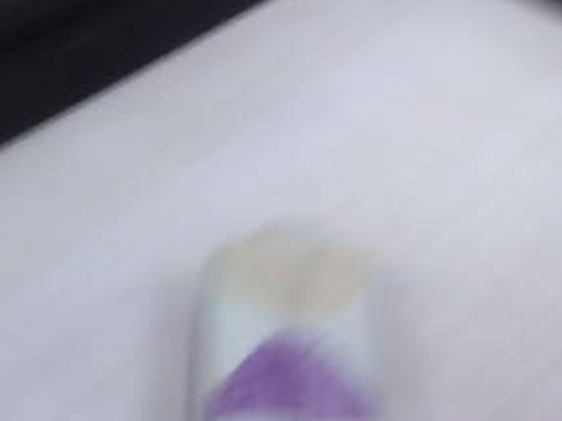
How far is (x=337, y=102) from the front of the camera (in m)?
0.367

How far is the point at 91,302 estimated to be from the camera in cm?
28.7

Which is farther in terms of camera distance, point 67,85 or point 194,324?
point 67,85

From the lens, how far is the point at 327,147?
347mm

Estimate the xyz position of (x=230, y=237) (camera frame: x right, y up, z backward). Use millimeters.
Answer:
(-18, -10, -311)

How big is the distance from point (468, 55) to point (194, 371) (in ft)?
0.671

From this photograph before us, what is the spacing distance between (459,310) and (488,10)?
0.185 meters

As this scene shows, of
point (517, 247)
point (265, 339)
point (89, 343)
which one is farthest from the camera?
point (517, 247)

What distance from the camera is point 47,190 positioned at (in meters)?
0.318

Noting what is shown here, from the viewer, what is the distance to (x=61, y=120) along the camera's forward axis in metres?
0.344

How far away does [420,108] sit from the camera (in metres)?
0.369

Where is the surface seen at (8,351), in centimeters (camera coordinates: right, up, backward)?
(-8.2, -4.2, -27.2)

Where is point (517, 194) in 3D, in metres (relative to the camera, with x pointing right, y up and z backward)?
(0.090, 0.006, -0.340)

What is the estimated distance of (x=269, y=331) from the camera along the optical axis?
247 millimetres

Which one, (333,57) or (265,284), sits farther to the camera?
(333,57)

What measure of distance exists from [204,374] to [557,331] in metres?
0.124

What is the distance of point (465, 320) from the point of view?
29.6 cm

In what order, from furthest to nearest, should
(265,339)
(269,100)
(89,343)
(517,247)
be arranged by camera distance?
(269,100)
(517,247)
(89,343)
(265,339)

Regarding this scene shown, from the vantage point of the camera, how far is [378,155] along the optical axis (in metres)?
0.347

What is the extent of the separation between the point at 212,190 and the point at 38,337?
0.084 metres

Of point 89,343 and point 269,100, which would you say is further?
point 269,100

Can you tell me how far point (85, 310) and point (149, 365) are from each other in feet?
0.096

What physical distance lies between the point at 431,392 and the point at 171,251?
0.097 meters
